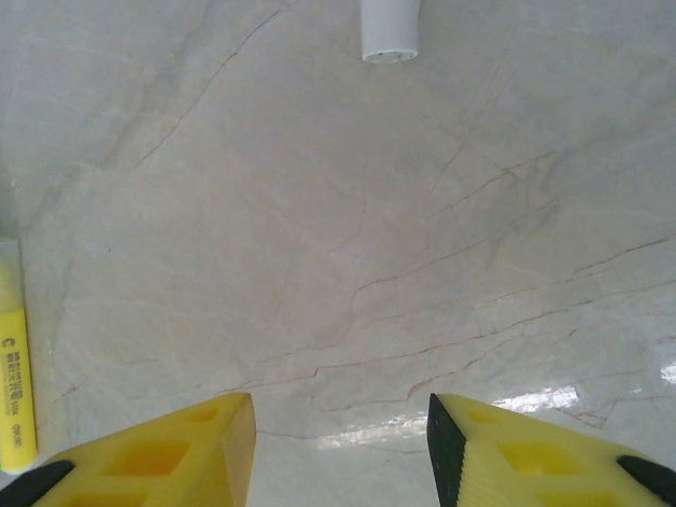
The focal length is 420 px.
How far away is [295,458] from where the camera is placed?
16.9 cm

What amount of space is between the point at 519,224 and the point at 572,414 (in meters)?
0.06

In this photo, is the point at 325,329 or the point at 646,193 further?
the point at 325,329

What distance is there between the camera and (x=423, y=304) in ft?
0.44

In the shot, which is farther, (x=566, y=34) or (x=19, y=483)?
(x=566, y=34)

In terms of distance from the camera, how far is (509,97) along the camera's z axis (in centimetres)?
11.4

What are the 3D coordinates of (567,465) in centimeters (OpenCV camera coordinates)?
(3.5, 3.3, 6.5)

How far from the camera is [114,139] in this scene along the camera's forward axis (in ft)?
0.54

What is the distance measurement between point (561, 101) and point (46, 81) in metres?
0.19

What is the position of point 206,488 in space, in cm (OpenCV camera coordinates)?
(-1.9, 3.5, 6.2)

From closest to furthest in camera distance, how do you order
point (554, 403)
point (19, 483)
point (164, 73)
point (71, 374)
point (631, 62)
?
point (19, 483), point (631, 62), point (554, 403), point (164, 73), point (71, 374)

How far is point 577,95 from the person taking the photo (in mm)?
108

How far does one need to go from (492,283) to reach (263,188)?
8.1 centimetres

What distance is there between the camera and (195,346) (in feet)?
0.57

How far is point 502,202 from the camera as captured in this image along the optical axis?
120 millimetres

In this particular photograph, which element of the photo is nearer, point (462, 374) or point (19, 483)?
point (19, 483)

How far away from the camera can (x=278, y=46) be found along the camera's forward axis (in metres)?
0.13

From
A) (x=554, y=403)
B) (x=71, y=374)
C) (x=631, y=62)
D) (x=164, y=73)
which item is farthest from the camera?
(x=71, y=374)

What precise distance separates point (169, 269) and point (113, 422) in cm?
9.4

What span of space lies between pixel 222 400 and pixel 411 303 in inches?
2.82

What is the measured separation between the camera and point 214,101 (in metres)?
0.14

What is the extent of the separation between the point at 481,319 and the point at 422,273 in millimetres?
23

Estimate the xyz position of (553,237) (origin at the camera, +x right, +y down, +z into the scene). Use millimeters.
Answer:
(60, -4, 118)
